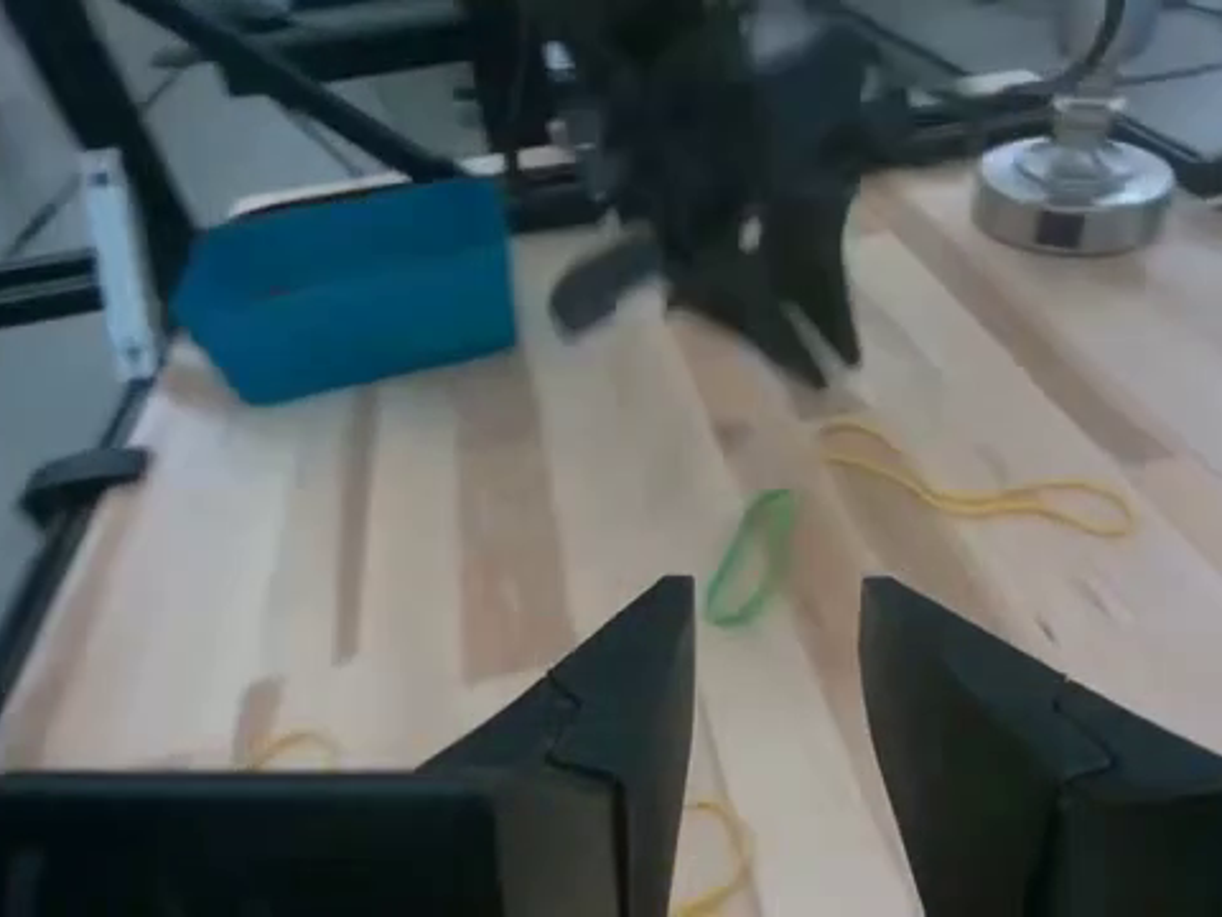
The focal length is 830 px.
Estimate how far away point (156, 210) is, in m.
0.553
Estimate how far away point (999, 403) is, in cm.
43.4
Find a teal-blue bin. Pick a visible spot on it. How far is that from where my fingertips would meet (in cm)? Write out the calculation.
Where the fingertips would meet: pixel (780, 603), depth ~ 10.9 cm
Teal-blue bin: pixel (337, 291), depth ~ 44.9 cm
Forward = object depth - fingertip depth = 44.9 - 10.9 = 34.0 cm
Right of the fingertips ~ -20.9 cm
Down from the fingertips ~ -11.2 cm
Total distance = sqrt(forward**2 + right**2 + down**2) = sqrt(34.0**2 + (-20.9)**2 + (-11.2)**2) = 41.5 cm
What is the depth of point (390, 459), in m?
0.437
